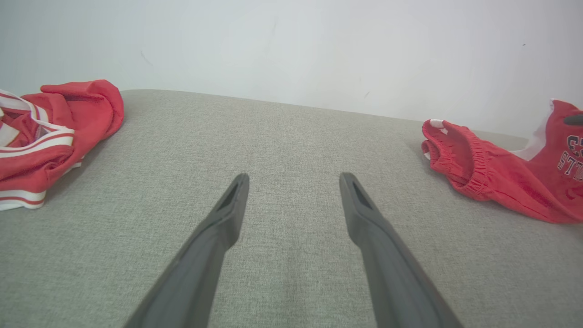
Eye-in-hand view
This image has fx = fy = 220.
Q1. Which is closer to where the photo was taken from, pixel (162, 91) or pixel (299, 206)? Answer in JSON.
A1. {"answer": "pixel (299, 206)"}

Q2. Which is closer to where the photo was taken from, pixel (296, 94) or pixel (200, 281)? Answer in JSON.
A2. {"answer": "pixel (200, 281)"}

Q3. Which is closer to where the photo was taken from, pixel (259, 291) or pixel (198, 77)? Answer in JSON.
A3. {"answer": "pixel (259, 291)"}

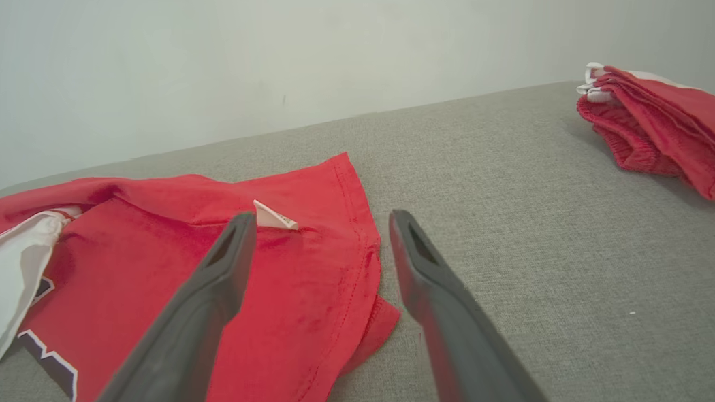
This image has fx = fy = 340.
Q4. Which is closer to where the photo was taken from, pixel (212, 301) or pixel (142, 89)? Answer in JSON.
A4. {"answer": "pixel (212, 301)"}

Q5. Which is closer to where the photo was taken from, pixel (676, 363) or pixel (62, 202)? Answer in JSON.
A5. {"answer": "pixel (676, 363)"}

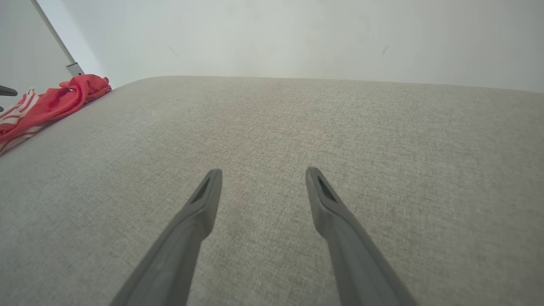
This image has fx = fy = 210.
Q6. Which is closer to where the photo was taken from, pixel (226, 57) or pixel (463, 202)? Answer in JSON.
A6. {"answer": "pixel (463, 202)"}

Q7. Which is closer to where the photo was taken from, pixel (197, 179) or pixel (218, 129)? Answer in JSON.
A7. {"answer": "pixel (197, 179)"}

